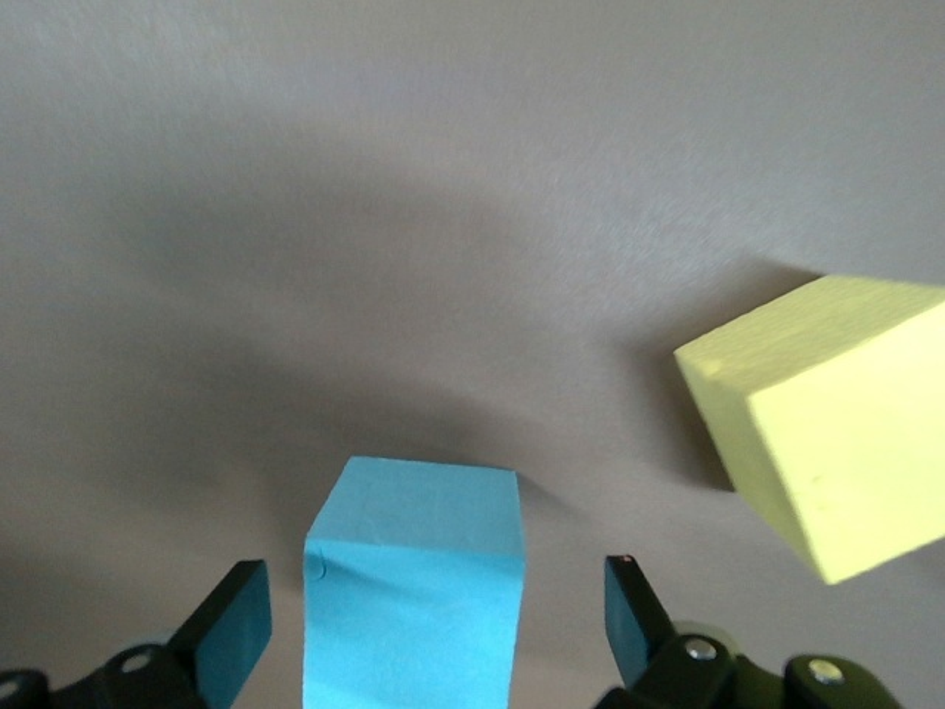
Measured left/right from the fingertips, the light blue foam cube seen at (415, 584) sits 6 mm left.
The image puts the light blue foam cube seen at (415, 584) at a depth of 155 mm.
